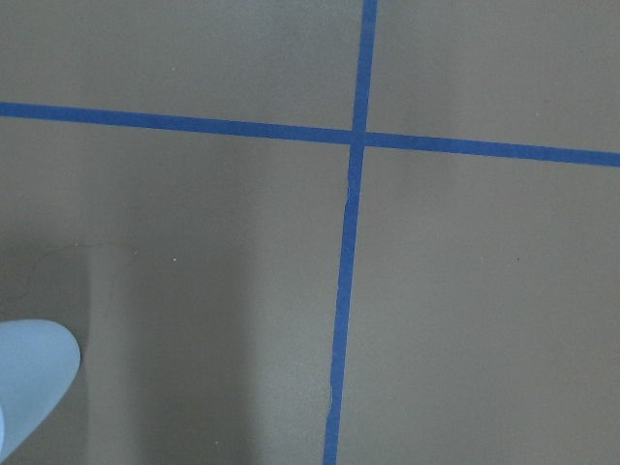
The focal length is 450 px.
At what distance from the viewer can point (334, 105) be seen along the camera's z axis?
0.32 m

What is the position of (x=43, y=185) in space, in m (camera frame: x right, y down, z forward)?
(-0.193, -0.033, 0.323)

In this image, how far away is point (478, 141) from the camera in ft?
1.08

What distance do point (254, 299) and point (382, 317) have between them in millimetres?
97

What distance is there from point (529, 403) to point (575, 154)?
0.634 ft

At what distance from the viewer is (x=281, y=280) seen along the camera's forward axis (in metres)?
0.33

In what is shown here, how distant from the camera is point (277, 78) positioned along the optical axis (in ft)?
1.06

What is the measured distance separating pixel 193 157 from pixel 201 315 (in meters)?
0.12

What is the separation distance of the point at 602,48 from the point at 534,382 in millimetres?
255

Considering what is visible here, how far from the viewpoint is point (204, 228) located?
0.33 metres

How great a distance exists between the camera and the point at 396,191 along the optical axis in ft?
1.08

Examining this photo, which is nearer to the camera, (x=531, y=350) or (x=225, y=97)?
(x=225, y=97)

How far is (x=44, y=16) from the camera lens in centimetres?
31.4

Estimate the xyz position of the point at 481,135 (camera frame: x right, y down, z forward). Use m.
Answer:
(0.126, -0.071, 0.329)

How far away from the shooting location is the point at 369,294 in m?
0.34

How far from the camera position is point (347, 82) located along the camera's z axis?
32.3 centimetres

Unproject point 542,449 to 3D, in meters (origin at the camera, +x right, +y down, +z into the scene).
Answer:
(0.182, 0.172, 0.349)

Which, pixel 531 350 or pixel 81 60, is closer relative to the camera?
pixel 81 60

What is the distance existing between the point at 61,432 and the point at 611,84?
48.7cm

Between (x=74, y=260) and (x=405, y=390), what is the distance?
266mm
